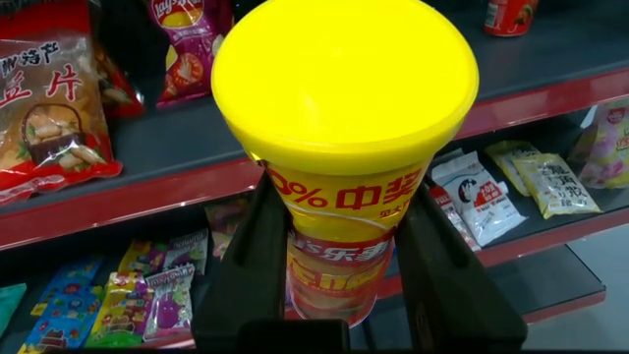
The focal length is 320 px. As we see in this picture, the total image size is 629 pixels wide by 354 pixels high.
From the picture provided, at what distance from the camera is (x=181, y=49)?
45.5cm

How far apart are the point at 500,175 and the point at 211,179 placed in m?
0.784

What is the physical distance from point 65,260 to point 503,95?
1034mm

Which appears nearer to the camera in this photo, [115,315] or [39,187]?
[39,187]

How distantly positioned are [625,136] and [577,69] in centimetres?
48.2

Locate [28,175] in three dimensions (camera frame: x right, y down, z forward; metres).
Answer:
(-0.327, -0.009, 0.361)

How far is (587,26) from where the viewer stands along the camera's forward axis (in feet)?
1.676

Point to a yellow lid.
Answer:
(343, 88)

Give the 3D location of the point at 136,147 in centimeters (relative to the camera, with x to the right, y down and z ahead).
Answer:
(-23.3, -4.6, 41.6)

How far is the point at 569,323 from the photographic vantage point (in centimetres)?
105.3

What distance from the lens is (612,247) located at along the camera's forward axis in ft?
3.904

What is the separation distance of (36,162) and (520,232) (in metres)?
0.883

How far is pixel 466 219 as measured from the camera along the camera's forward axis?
745 mm

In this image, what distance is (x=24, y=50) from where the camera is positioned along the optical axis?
0.402 metres

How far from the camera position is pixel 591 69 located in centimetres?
40.5

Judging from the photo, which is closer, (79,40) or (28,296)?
(79,40)

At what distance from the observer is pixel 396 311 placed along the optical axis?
3.356 feet

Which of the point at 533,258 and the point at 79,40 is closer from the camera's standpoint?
the point at 79,40
